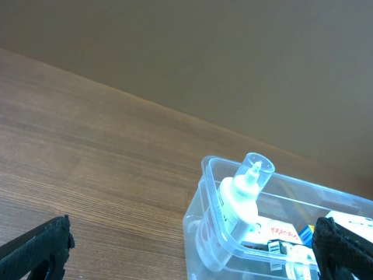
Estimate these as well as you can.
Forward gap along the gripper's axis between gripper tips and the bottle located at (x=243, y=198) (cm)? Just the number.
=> 12.3
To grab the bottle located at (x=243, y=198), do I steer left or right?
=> right
